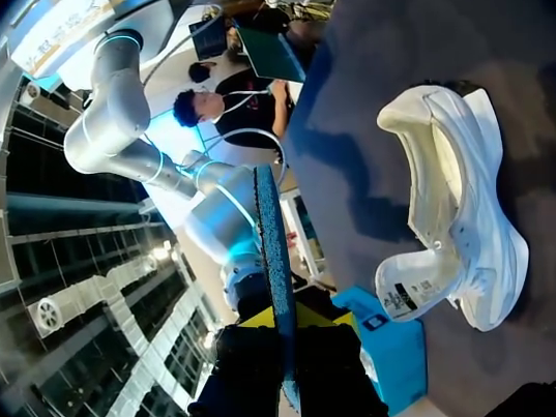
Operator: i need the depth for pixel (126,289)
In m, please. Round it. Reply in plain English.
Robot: Pixel (126,289) sits 3.8 m from the camera.
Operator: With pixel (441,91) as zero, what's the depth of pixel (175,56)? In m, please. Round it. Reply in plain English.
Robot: In this image, pixel (175,56) is behind pixel (441,91) by roughly 2.0 m.
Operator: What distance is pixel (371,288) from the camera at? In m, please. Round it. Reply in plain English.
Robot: Pixel (371,288) sits 0.6 m from the camera.
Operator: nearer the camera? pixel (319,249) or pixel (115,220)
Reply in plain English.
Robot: Between pixel (319,249) and pixel (115,220), the one more in the foreground is pixel (319,249).
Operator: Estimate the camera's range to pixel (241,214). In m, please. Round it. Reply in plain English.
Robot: Pixel (241,214) sits 0.4 m from the camera.
